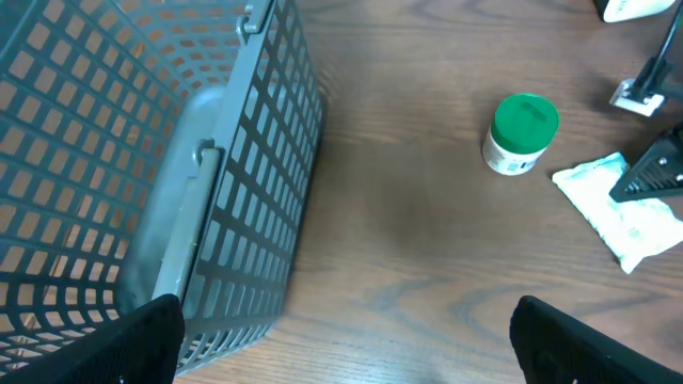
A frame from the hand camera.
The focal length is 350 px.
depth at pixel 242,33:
24.4 centimeters
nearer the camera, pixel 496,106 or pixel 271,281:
pixel 271,281
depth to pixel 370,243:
43.8 centimeters
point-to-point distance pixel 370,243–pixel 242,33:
28.3 centimeters
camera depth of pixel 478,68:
49.5 centimeters
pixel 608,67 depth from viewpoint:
45.7 centimeters
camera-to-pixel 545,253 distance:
39.7 centimeters
